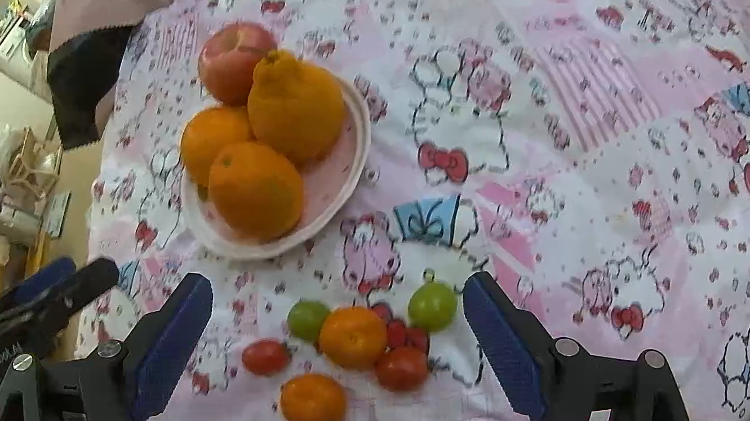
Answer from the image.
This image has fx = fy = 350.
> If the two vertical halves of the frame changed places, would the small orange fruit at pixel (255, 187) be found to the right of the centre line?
Yes.
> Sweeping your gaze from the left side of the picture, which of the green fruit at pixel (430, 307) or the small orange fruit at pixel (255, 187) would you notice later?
The green fruit.
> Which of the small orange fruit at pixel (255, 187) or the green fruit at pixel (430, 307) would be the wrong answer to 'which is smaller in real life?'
The small orange fruit.
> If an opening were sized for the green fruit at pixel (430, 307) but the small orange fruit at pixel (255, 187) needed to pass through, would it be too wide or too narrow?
Too narrow.
